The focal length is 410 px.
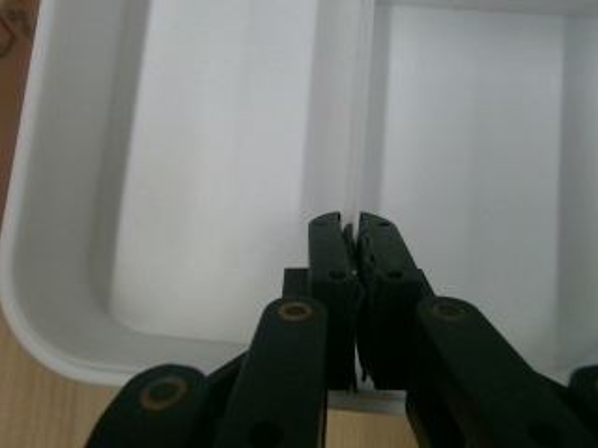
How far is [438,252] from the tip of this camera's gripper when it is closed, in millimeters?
82

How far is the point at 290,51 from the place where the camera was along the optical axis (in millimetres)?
187

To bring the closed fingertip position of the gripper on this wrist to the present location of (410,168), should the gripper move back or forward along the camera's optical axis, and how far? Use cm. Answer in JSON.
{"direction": "forward", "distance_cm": 6.9}

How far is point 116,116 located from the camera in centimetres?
18.3

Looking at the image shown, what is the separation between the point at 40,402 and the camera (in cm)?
18.9

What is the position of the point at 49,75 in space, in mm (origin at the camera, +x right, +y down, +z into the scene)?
(-83, -50, 135)

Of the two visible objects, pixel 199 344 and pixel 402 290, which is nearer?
pixel 402 290

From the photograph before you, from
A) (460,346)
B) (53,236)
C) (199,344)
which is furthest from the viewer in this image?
(199,344)

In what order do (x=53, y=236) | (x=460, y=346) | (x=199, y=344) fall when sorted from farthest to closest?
(x=199, y=344)
(x=53, y=236)
(x=460, y=346)

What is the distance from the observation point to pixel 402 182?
180 mm

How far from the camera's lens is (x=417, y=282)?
0.258 feet

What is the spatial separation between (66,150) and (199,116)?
2.26 inches

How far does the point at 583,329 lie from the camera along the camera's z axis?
0.564 ft

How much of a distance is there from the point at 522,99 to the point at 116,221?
191 millimetres

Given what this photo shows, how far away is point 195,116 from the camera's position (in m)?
0.186

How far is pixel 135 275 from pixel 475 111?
0.170m

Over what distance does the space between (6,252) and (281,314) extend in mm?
94

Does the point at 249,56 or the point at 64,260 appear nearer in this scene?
the point at 64,260

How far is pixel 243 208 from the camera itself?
0.596ft

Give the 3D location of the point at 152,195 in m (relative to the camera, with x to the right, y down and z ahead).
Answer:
(-0.066, -0.013, 0.183)

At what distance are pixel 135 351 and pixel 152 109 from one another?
107mm

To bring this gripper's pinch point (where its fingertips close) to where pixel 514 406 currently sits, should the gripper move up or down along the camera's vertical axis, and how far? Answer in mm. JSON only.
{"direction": "down", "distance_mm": 17}

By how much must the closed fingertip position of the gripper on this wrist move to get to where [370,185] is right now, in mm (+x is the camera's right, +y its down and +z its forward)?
(20, -24, 68)

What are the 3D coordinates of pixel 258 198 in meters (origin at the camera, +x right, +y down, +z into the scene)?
(-0.018, -0.011, 0.182)

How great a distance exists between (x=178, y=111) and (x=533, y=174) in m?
0.164

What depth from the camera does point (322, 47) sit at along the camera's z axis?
186 mm

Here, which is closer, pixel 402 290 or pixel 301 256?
pixel 402 290
